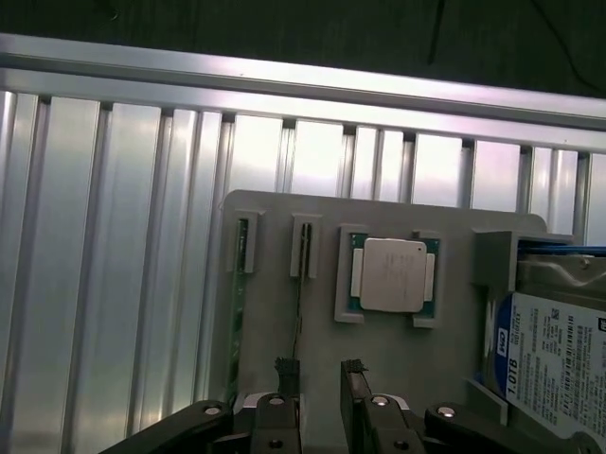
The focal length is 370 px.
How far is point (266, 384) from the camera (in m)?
0.228
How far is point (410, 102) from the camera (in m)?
0.248
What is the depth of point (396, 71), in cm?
110.9
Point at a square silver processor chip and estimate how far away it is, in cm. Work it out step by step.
Position in the image: (394, 262)
Endpoints: (391, 312), (396, 239)
Span in pixels = √((396 − 391)² + (312 − 239)²) = 73 px
True span ≈ 4.3 cm
Depth = focal length × true span ÷ span in pixels = 370 × 4.3 ÷ 73 = 21.8 cm
